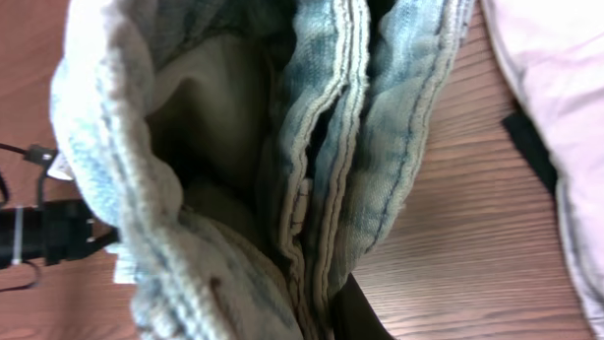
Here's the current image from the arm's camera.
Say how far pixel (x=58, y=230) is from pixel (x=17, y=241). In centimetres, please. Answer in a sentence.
The vector from pixel (x=58, y=230) to pixel (x=17, y=241) has a length of 3.4 centimetres.

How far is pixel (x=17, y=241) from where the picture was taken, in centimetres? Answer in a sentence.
From the lens, pixel (x=17, y=241) is about 32.1 centimetres away.

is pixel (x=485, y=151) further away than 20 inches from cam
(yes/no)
No.

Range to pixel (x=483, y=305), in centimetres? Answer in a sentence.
Looking through the camera, pixel (x=483, y=305) is about 30.3 centimetres away.

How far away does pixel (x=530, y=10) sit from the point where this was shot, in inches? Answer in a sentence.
Pixel (x=530, y=10) lies at roughly 9.1 inches from the camera.

